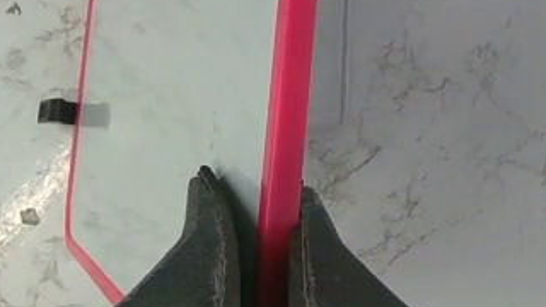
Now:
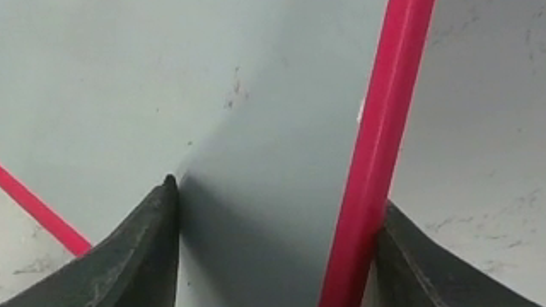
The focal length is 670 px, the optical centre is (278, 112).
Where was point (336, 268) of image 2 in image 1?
moved
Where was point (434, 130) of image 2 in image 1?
[444, 295]
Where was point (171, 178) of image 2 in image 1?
moved
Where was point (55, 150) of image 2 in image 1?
hidden
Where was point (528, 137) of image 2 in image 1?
out of view
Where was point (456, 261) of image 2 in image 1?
on the gripper
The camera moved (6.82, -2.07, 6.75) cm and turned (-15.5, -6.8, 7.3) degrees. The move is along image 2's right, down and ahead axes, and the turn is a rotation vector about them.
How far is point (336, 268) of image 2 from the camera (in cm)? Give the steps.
Match in image 1: it moved, so can't triangulate
Depth by eye ≈ 12.2 cm
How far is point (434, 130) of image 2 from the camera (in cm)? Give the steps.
Match in image 1: (444, 295)
Lens distortion: small
Corrected for the turn = (444, 295) rotated by (15.5, 6.8, -7.3) degrees = (536, 85)
Shift in x = 536 - 434 = 102 px
Pixels from centre = 536 - 278 = 258 px
Depth = (focal length * move right - pixels from centre * move ahead) / shift = (670 * 6.82 - 258 * 6.75) / 102 = (4569.4 - 1741.5) / 102 = 2827.9 / 102 = 27.7 cm
